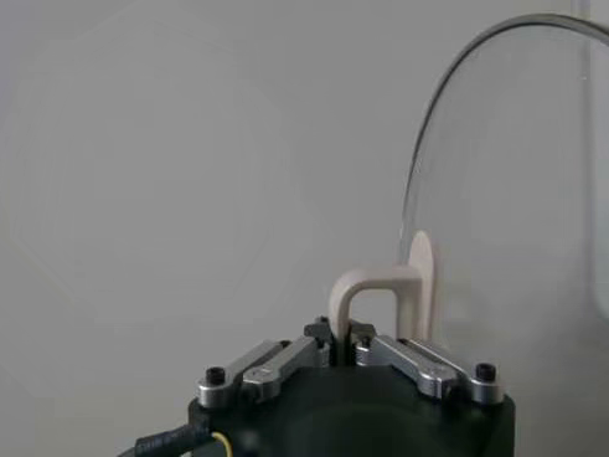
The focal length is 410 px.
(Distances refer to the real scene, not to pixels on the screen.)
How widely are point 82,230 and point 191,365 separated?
29.6 cm

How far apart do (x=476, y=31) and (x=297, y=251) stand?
397mm

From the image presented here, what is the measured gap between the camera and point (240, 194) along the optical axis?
2.079 ft

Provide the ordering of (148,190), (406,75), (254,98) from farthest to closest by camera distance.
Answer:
(148,190)
(254,98)
(406,75)

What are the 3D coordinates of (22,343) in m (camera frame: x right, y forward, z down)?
(-0.517, 0.754, 0.211)

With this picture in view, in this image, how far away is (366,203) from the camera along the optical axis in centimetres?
61.0

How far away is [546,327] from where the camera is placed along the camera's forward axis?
1.965ft

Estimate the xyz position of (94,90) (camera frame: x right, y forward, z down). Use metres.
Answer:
(-0.313, 0.615, -0.206)

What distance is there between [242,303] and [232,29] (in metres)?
0.418

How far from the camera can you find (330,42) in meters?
0.558

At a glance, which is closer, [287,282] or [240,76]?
[240,76]

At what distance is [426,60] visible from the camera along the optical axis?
0.547 meters

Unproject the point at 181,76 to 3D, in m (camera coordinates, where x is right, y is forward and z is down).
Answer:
(-0.178, 0.595, -0.220)

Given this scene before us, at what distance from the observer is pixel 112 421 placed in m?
0.775

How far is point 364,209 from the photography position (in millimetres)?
613

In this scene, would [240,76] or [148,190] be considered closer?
[240,76]

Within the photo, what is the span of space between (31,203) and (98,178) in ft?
0.428

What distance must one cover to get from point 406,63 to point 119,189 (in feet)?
1.551

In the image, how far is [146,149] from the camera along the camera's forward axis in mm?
631

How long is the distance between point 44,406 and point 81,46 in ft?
2.161

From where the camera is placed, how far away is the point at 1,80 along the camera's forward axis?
0.627 metres

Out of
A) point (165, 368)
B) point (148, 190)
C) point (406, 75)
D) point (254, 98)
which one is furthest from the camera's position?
point (165, 368)
